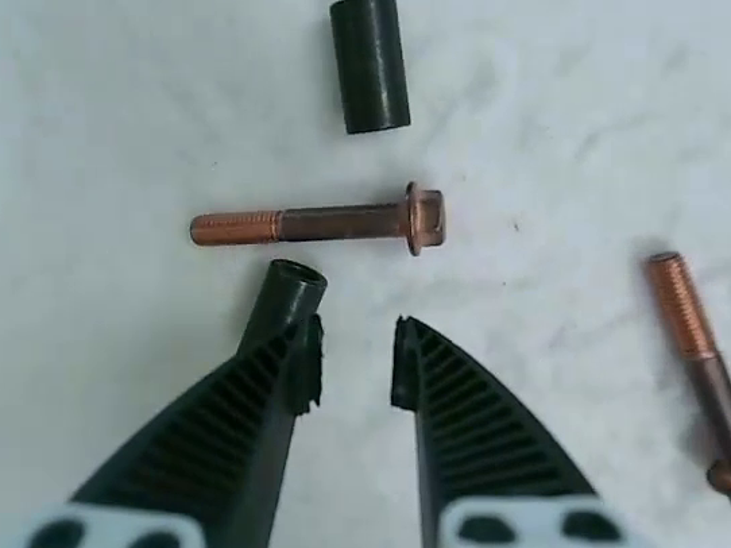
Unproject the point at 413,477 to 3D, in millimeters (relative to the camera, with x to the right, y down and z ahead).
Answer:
(15, 63, 191)

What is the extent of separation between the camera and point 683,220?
6.53 inches

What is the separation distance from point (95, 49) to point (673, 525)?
0.728 feet

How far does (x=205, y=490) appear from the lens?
0.286 ft

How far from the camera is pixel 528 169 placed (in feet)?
0.56

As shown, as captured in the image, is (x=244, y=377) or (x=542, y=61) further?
(x=542, y=61)

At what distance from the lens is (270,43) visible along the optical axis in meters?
0.17

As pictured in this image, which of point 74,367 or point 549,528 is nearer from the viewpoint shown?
point 549,528

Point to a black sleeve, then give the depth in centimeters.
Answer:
[286,298], 17.2 centimeters

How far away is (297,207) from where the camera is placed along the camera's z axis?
0.594ft

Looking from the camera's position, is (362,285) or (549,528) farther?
(362,285)

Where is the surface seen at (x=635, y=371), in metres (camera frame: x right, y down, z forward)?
(0.077, 0.028, 0.175)

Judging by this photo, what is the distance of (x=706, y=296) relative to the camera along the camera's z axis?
16.9 centimetres

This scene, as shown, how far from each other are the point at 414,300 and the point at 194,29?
0.336 ft

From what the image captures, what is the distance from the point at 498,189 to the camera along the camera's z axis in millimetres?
171

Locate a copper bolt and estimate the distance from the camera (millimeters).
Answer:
(317, 220), 172 millimeters

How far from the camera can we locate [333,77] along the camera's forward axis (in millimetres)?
172

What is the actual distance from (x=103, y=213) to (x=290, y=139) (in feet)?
0.21

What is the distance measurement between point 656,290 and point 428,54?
0.09 meters
